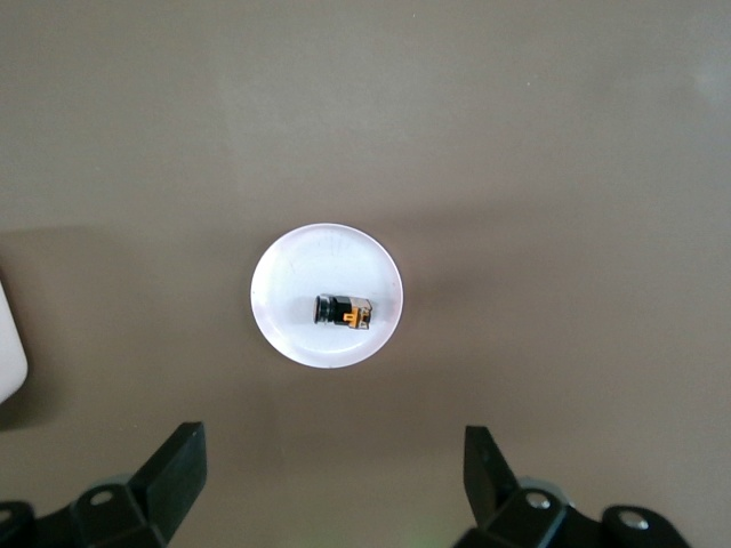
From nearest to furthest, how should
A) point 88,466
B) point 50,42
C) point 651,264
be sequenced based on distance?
point 50,42 → point 651,264 → point 88,466

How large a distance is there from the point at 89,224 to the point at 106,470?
1.142ft

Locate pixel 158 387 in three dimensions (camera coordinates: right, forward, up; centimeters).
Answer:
(-28.0, 58.5, -14.8)

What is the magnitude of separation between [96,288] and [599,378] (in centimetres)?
67.0

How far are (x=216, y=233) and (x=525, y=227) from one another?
0.380 metres

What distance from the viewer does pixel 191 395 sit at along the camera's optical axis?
589 mm

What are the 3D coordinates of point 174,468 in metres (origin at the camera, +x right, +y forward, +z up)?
(-0.055, 0.124, -0.055)

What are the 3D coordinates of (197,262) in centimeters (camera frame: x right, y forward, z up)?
(-21.1, 54.4, 1.7)

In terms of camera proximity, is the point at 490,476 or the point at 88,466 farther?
the point at 88,466

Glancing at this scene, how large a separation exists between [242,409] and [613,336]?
508mm

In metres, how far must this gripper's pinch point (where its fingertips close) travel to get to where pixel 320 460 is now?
0.501

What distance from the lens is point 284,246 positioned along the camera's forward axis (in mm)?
536

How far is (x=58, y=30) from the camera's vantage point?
475 mm

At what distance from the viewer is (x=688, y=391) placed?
611 mm

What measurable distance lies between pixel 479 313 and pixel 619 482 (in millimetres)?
350

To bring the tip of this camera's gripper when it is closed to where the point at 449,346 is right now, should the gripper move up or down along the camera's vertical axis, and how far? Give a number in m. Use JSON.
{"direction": "down", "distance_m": 0.033}

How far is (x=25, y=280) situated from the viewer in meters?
0.542

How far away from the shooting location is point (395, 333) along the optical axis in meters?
0.576

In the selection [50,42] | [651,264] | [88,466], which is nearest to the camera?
[50,42]

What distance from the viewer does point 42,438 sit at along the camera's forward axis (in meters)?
0.598

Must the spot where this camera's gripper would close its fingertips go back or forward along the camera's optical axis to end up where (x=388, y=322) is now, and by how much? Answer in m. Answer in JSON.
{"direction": "forward", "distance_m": 0.395}

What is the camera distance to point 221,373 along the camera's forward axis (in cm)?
58.2

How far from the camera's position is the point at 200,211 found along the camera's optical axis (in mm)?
529

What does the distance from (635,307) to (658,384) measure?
123mm

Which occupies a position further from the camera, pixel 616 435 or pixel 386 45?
pixel 616 435

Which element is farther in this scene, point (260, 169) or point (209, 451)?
point (209, 451)

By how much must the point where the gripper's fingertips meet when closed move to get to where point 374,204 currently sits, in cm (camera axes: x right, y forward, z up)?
(1.8, 37.0, 14.6)
